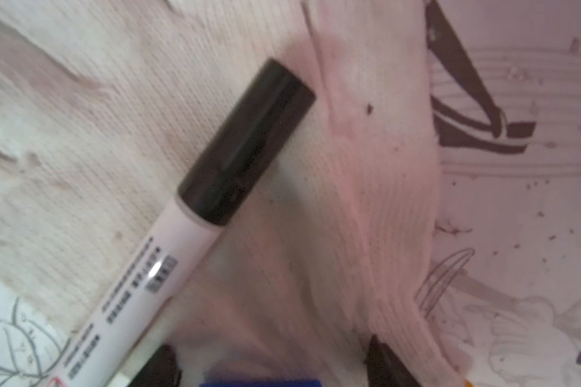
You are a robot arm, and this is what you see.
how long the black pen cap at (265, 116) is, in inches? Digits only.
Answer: 1.4
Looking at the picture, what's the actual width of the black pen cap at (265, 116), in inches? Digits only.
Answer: 0.5
